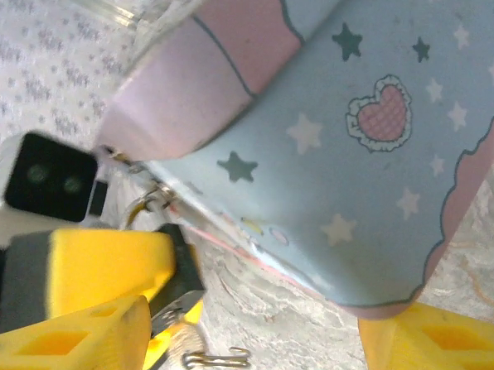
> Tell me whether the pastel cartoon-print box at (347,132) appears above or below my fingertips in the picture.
above
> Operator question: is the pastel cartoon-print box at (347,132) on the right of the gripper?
yes
